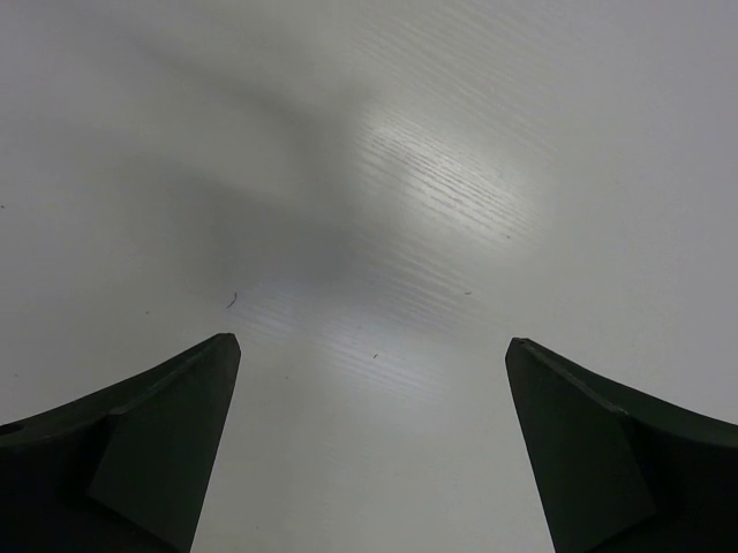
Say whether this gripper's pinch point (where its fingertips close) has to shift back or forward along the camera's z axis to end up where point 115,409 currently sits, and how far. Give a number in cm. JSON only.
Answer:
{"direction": "back", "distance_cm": 6.4}

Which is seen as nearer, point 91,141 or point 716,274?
point 91,141

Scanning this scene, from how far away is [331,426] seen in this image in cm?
29.1

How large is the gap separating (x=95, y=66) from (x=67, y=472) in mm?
219

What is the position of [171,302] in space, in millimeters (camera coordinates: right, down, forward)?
(-117, 11, 256)

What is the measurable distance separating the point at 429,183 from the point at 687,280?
0.572ft

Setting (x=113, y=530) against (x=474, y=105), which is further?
(x=474, y=105)

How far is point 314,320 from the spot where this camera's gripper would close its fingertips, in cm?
12.3

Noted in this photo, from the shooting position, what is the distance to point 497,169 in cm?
24.7

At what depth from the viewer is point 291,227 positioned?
9.77 inches

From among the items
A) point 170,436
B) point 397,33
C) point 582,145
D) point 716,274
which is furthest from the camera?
point 716,274

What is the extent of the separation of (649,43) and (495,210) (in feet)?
0.376

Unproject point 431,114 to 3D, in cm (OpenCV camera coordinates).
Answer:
(2.8, -8.7, 23.6)

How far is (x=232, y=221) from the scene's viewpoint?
245mm

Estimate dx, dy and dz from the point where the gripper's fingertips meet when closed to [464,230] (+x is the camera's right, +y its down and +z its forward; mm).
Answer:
(52, -51, 108)

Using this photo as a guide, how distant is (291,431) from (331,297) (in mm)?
95

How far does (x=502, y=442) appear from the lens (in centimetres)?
30.5

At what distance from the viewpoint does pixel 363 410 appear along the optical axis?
28.9 centimetres

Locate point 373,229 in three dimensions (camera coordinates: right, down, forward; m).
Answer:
(-0.002, -0.029, 0.252)

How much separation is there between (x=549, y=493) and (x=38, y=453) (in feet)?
0.353

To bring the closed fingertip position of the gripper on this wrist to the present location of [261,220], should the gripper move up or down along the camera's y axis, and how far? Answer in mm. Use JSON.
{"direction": "up", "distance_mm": 55}

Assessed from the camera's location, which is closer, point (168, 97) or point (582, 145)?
point (168, 97)

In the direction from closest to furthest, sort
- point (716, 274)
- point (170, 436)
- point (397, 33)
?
point (170, 436), point (397, 33), point (716, 274)

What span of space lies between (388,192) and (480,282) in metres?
0.076

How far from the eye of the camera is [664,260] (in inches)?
10.71

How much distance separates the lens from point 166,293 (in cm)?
25.4

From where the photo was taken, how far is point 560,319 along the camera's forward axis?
279 mm
